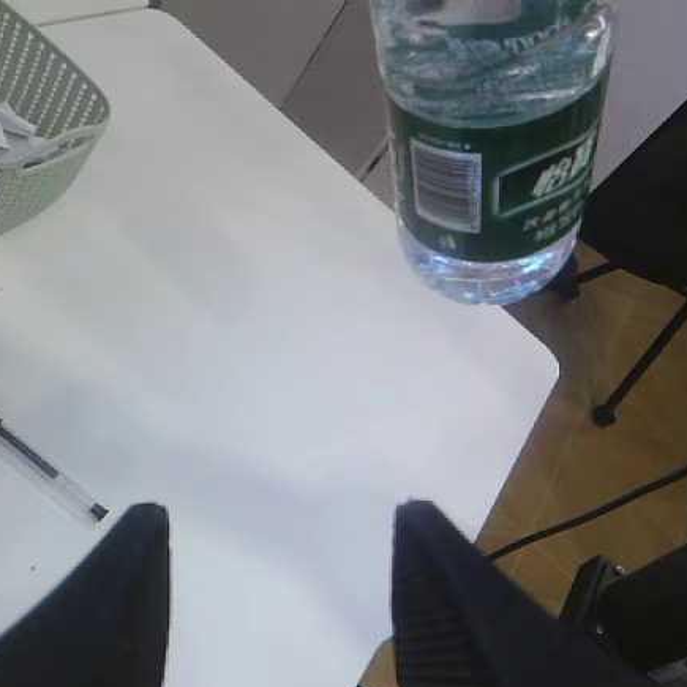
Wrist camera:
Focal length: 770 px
Q: Please report the distance between the fingertips and the bottle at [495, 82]. Tell me briefly.
A: Straight-line range from the fingertips to the bottle: 127 millimeters.
